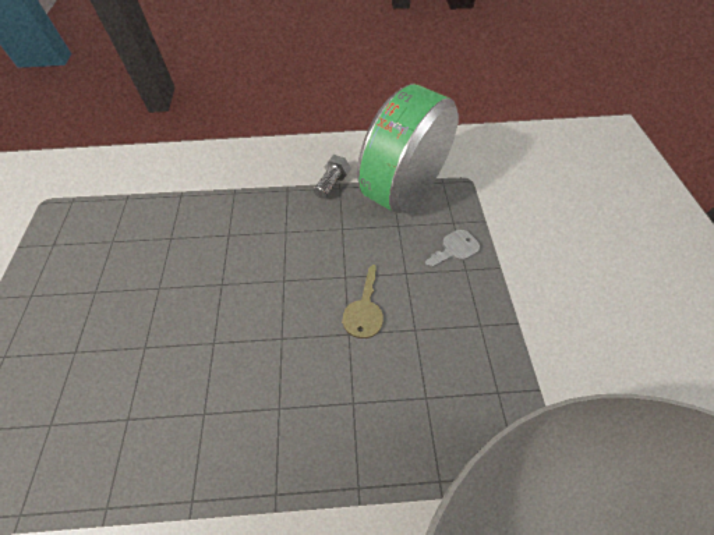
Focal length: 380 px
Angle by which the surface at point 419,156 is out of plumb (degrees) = 1
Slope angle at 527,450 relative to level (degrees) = 48
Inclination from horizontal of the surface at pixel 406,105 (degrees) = 10
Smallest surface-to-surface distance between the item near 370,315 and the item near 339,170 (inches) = 3
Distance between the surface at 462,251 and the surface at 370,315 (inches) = 3
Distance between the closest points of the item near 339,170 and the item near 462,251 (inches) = 4
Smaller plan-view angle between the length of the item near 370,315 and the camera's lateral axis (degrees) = 87
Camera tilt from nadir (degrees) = 32
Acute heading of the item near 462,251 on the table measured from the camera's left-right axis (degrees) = 31
